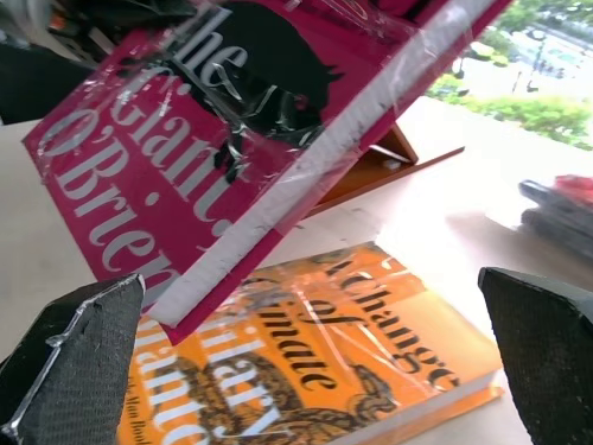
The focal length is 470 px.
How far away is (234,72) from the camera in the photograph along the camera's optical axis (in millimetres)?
175

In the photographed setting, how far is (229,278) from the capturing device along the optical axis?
163mm

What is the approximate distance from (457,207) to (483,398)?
0.804 ft

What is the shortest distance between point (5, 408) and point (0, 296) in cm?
33.2

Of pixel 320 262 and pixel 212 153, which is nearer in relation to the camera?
pixel 212 153

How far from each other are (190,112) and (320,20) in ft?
0.190

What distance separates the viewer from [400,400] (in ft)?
0.793

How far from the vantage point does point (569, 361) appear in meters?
0.073

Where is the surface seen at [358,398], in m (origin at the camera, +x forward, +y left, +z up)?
(0.241, -0.032, -0.091)

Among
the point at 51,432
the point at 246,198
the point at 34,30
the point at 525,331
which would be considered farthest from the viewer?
the point at 34,30

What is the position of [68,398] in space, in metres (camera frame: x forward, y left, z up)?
(0.063, 0.032, -0.025)

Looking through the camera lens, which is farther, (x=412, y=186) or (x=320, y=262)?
(x=412, y=186)

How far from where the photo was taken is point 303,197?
15.4 centimetres

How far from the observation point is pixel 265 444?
0.706ft

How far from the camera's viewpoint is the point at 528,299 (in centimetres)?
8.5

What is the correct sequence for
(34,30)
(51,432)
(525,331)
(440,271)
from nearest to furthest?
(51,432)
(525,331)
(34,30)
(440,271)

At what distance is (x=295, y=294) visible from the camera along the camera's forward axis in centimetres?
30.8

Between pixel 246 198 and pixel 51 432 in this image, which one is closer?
pixel 51 432

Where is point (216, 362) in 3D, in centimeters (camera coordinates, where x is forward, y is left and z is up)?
(25.6, 4.5, -7.8)

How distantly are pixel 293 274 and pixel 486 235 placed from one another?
202 mm

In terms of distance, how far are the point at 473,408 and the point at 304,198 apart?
0.186 meters

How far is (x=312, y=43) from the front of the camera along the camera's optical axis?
162 millimetres

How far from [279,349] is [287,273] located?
74mm
